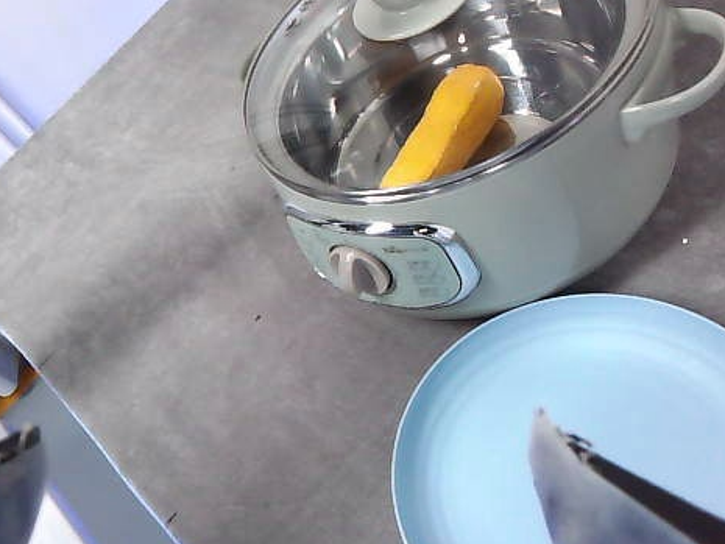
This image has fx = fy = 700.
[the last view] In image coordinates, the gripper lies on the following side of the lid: left.
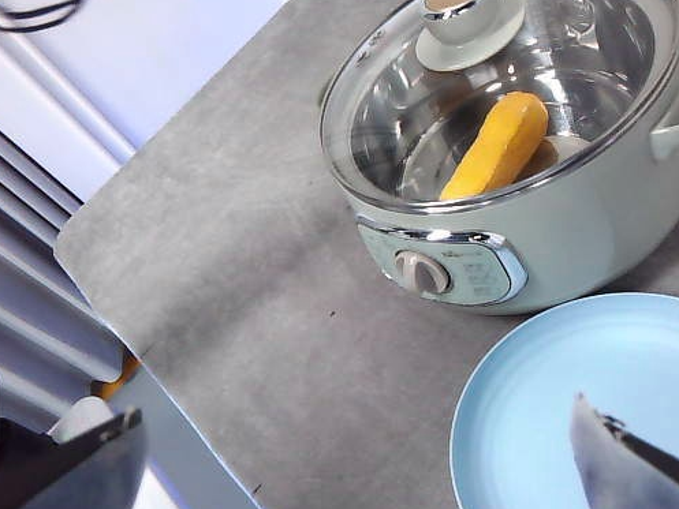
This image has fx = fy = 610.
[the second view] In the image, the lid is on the right.
